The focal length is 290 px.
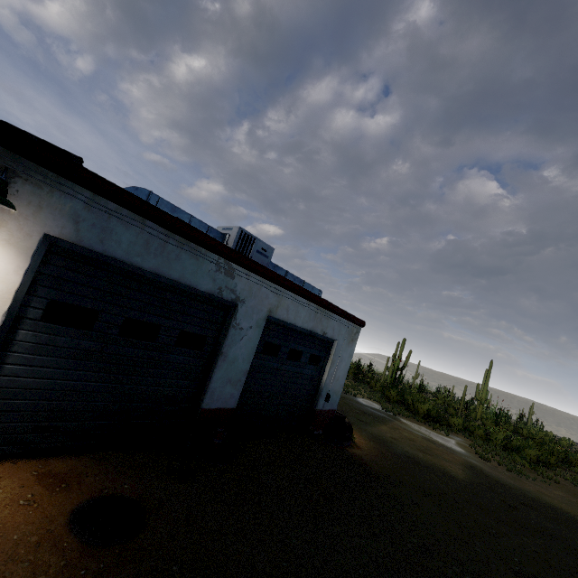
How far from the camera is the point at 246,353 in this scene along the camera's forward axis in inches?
275

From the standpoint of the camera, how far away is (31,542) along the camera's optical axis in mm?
3146

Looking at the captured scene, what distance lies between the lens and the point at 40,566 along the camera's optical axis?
116 inches

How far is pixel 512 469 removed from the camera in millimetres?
16750

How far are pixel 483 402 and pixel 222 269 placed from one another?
50643mm

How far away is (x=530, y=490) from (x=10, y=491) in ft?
63.9

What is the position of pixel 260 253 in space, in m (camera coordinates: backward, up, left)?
(-8.03, 0.99, 0.79)

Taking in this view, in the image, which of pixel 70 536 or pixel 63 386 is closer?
pixel 70 536

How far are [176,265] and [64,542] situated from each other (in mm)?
3951

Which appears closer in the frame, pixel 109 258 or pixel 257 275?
pixel 109 258

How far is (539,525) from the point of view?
9.44m

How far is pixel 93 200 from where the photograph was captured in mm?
4273

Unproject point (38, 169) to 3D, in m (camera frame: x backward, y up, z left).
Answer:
(-3.80, 1.57, 3.30)

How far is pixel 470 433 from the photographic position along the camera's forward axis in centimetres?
2616

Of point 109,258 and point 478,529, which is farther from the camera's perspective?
point 478,529

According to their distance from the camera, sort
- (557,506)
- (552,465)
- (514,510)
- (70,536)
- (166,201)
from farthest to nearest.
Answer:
(552,465), (557,506), (514,510), (166,201), (70,536)

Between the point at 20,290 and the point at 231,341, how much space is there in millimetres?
3743

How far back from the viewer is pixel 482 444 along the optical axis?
23703 millimetres

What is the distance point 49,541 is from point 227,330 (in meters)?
4.03

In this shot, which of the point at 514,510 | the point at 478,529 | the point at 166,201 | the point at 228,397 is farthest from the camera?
the point at 514,510

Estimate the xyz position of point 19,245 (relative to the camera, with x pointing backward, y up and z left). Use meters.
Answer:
(-3.79, 0.57, 3.53)

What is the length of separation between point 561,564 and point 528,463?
18.4m

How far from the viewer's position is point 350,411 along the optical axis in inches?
688
